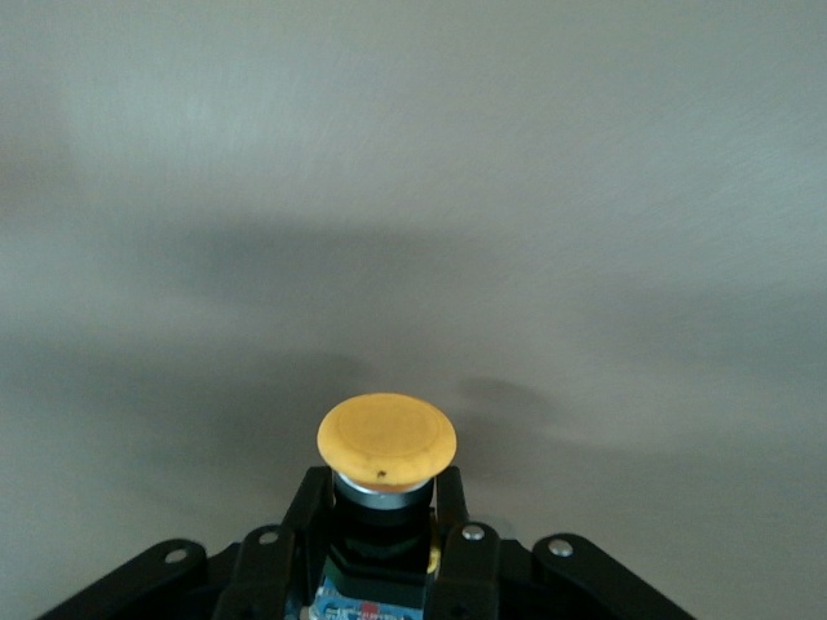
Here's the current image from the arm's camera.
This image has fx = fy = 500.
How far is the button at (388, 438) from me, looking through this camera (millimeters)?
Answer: Its depth is about 140 mm.
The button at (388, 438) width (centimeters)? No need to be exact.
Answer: Around 4 cm, I'd say.
